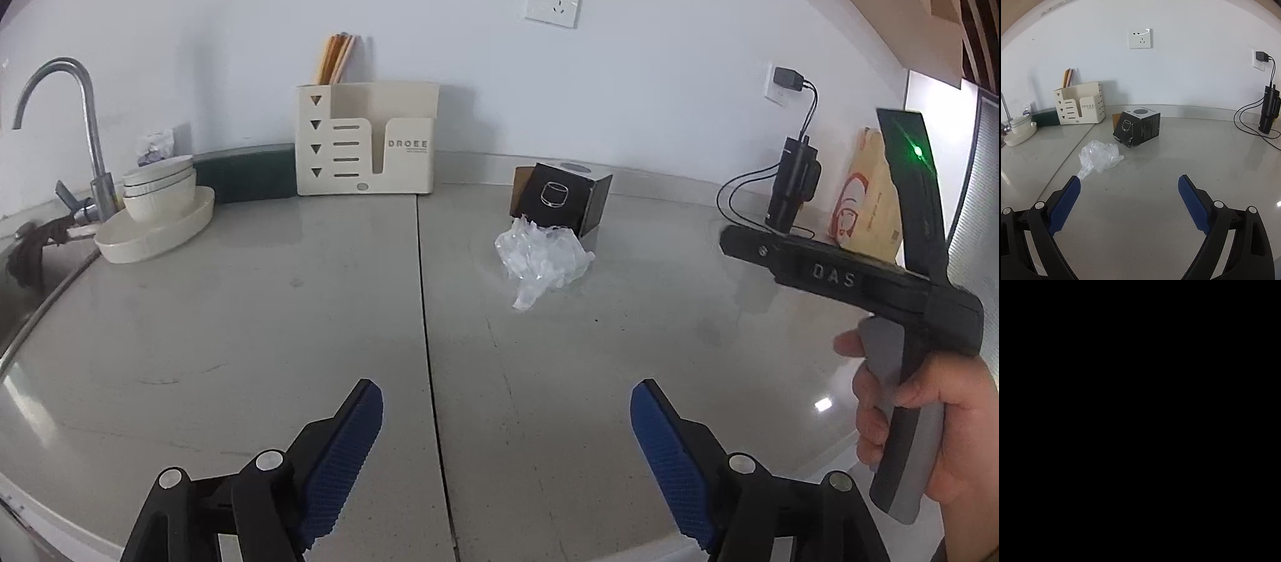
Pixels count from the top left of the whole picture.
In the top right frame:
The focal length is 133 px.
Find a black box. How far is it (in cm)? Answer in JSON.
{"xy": [1138, 128], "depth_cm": 31.9}
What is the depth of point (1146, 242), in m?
0.139
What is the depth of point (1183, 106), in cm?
46.8
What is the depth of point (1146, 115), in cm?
32.4
